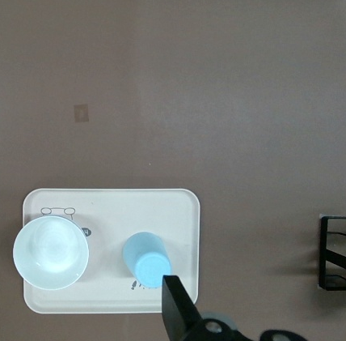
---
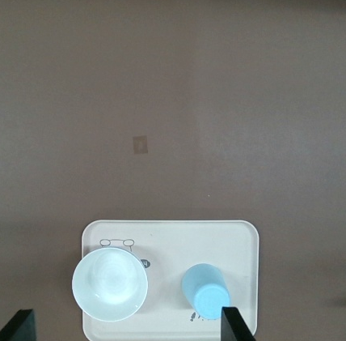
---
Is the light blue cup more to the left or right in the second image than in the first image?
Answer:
right
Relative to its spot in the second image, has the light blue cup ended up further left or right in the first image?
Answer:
left
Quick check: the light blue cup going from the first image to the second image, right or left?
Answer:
right
